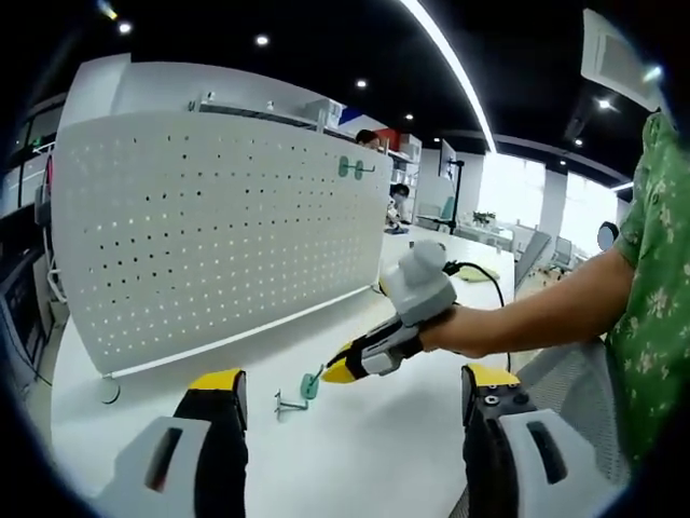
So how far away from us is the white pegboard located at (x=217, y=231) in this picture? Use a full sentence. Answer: The distance between the lens and the white pegboard located at (x=217, y=231) is 290 millimeters.
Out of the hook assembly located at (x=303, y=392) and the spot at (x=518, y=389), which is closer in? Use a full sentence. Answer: When the hook assembly located at (x=303, y=392) and the spot at (x=518, y=389) are compared by distance to the camera, the closer is the spot at (x=518, y=389).
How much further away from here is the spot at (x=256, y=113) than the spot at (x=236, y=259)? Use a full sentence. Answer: The spot at (x=256, y=113) sits deeper in the scene than the spot at (x=236, y=259), by 1542 millimeters.
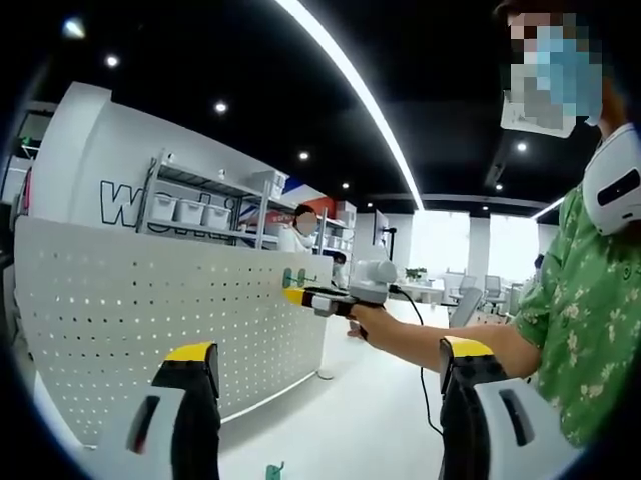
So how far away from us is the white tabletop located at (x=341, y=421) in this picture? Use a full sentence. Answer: The distance between the lens and the white tabletop located at (x=341, y=421) is 353 millimeters.
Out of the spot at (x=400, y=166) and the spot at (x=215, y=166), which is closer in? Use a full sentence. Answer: When the spot at (x=400, y=166) and the spot at (x=215, y=166) are compared by distance to the camera, the closer is the spot at (x=215, y=166).
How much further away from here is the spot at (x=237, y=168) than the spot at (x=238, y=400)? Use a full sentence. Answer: The spot at (x=237, y=168) sits deeper in the scene than the spot at (x=238, y=400), by 2625 millimeters.
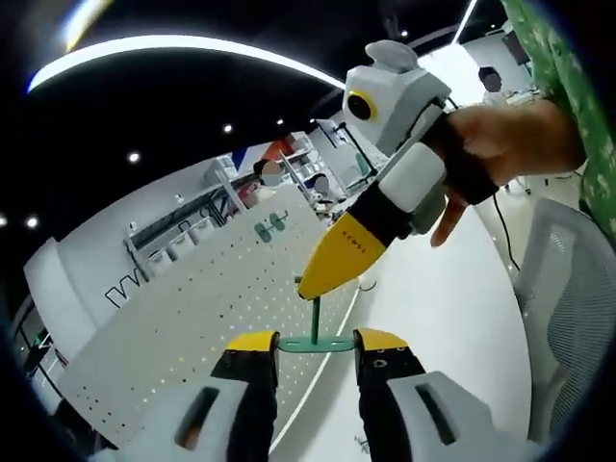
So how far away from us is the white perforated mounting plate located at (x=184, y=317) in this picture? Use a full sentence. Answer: The distance between the lens and the white perforated mounting plate located at (x=184, y=317) is 244 millimeters.
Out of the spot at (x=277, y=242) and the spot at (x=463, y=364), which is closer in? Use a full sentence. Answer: When the spot at (x=277, y=242) and the spot at (x=463, y=364) are compared by distance to the camera, the closer is the spot at (x=463, y=364).
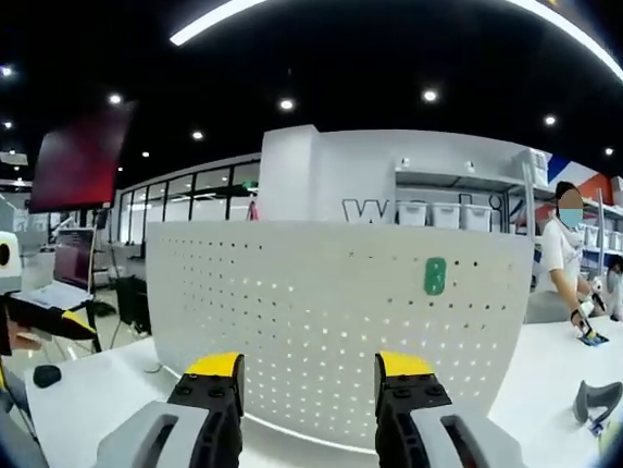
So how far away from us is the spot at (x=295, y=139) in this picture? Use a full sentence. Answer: The distance between the lens and the spot at (x=295, y=139) is 2759 millimeters.
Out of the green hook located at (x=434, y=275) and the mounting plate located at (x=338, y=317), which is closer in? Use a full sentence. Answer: When the green hook located at (x=434, y=275) and the mounting plate located at (x=338, y=317) are compared by distance to the camera, the closer is the green hook.
